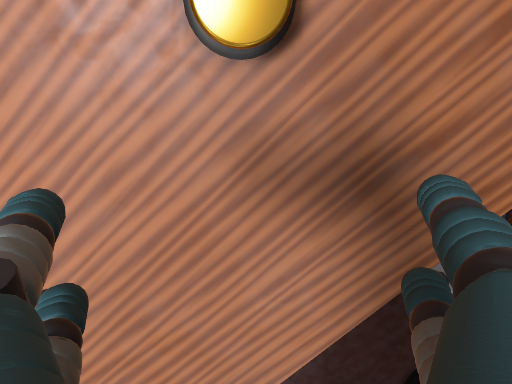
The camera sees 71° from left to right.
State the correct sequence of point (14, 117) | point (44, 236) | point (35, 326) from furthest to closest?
point (14, 117)
point (44, 236)
point (35, 326)

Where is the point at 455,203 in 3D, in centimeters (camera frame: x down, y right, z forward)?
(0.3, 5.5, 9.8)

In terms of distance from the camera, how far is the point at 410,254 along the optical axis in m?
0.393

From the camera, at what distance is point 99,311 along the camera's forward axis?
401 mm

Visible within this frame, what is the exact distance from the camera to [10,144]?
1.050 feet

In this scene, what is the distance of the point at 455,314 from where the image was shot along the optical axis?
6.2cm

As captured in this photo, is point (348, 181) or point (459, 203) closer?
point (459, 203)

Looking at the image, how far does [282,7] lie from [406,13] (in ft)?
0.419

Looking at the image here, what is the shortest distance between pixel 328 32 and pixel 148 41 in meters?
0.149

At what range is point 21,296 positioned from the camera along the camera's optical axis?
0.070 m

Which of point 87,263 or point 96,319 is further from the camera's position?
point 96,319

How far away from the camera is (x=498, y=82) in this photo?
0.322 metres

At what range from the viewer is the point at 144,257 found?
376 millimetres

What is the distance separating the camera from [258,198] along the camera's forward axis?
0.355m

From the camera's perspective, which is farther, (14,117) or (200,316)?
(200,316)

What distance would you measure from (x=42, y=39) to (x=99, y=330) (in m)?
0.310

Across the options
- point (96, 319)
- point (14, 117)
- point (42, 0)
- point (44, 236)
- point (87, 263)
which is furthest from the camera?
point (96, 319)

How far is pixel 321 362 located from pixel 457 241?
1624 mm

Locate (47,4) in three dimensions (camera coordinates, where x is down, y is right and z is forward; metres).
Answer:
(-0.147, -0.163, 0.278)

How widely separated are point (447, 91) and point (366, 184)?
0.110m

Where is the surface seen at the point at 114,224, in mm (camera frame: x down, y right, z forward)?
(33, -142, 358)

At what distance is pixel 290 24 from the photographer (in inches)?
11.27

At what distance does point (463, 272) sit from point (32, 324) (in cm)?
8.3
